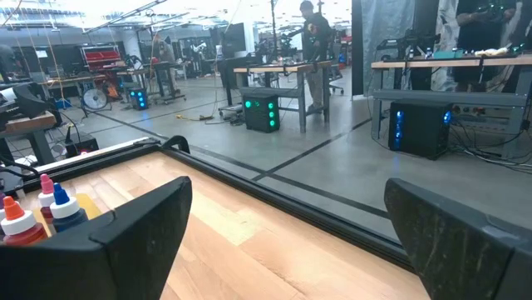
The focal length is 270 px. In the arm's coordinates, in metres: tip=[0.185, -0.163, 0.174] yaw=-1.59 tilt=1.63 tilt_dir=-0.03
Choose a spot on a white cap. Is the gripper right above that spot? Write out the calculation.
White cap: at (65, 209)
Where the gripper would land: below the image
Gap right in the image ~ -0.262 m
Gap up in the image ~ 0.186 m
Image right, in the arm's axes = (cos(yaw), sin(yaw)) = (cos(-1.59), sin(-1.59)) = (-0.019, -1.000)
Image up, in the arm's axes = (-sin(yaw), cos(yaw)) = (1.000, -0.019)
Move = gap right * image right + gap up * image up = -0.262 * (-0.019, -1.000) + 0.186 * (1.000, -0.019) = (0.191, 0.258) m
New position = tip + move = (0.185, -0.163) + (0.191, 0.258) = (0.376, 0.095) m
Distance to move = sqrt(0.191**2 + 0.258**2) = 0.321 m
Lined up (within 0.02 m)? 0.321 >= 0.02, so no
